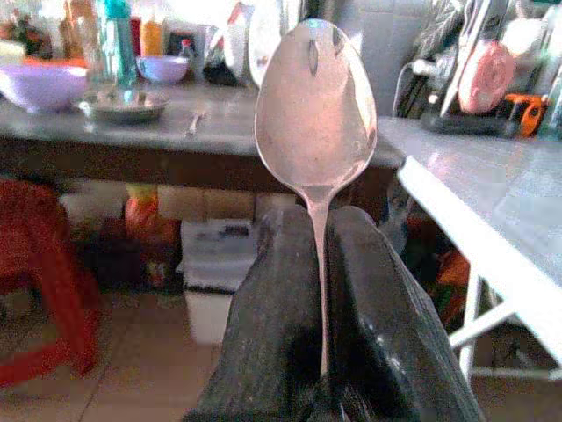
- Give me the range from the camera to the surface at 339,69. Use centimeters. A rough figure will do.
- 12 cm
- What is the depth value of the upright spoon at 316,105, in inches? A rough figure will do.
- 5 in
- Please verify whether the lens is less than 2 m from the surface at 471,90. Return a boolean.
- True
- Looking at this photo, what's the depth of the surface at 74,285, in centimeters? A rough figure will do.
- 89 cm
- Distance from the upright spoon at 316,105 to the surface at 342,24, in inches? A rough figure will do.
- 36 in
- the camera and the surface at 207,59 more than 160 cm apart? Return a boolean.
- False
